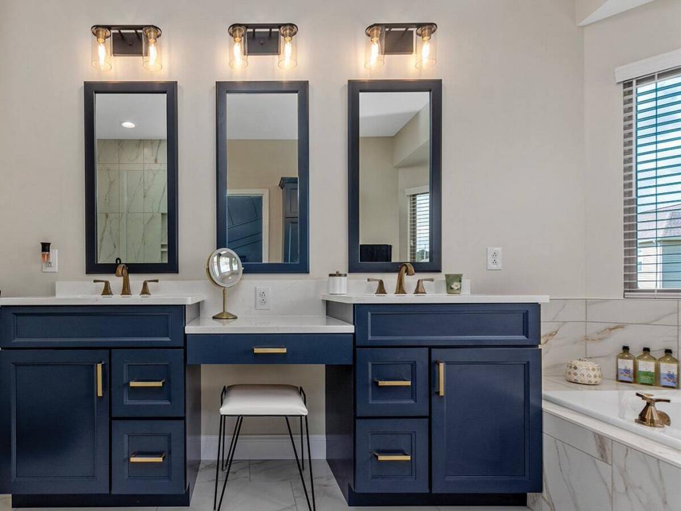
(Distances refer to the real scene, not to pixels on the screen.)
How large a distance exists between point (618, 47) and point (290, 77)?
1688 millimetres

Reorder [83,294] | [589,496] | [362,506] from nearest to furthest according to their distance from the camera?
[589,496] < [362,506] < [83,294]

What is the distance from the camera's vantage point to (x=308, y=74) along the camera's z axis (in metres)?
2.27

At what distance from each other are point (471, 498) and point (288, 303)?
47.5 inches

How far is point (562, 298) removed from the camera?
90.5 inches

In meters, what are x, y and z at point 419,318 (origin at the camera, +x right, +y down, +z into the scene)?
(0.32, 0.25, 1.76)

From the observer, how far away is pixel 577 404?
1707 mm

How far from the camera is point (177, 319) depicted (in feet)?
5.73

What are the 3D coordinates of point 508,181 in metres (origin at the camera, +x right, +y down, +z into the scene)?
(0.89, -0.39, 2.32)

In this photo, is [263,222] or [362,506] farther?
[263,222]

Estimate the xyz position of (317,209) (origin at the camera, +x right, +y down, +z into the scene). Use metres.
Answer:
(-0.12, -0.24, 2.28)

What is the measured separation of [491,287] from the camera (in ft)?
7.55

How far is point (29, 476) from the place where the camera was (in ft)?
5.65

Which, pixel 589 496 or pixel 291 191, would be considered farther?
pixel 291 191

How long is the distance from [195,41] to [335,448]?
84.4 inches

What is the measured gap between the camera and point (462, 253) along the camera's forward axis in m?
2.30

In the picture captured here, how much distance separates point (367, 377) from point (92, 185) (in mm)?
1669

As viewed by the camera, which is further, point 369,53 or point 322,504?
point 369,53

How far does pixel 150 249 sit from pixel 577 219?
2.24m

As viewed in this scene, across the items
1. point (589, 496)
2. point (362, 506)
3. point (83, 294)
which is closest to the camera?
point (589, 496)

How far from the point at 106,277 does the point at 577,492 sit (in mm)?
2269

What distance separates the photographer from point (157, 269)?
222cm

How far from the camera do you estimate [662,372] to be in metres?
2.01
